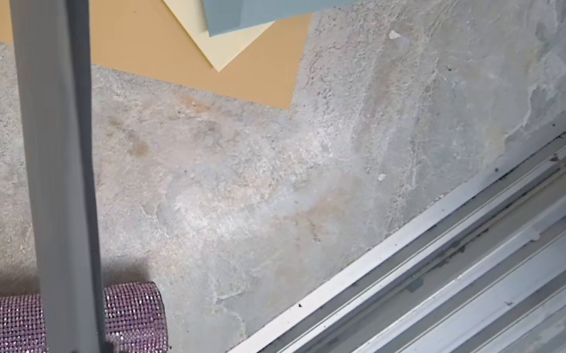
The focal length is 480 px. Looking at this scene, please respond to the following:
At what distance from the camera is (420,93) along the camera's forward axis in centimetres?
33.9

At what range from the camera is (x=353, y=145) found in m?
0.329

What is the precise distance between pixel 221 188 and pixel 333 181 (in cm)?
7.1

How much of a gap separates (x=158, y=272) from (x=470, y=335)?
20.9 cm

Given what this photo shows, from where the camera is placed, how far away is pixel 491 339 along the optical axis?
0.392 m

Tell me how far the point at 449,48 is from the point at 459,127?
0.155ft

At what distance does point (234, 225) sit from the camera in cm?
30.9

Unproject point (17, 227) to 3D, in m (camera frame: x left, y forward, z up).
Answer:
(0.151, 0.253, -0.032)

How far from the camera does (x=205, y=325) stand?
1.037 feet

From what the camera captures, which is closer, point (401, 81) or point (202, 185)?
point (202, 185)

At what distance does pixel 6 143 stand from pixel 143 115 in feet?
0.269

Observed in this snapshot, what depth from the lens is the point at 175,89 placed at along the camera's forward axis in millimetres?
275

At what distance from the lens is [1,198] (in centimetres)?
24.6

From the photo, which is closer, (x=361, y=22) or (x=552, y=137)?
(x=361, y=22)

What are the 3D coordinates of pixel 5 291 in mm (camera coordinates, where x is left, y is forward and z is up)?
(160, 259, -68)

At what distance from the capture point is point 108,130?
26.4 cm

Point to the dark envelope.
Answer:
[56,95]

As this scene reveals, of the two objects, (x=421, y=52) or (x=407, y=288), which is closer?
(x=421, y=52)
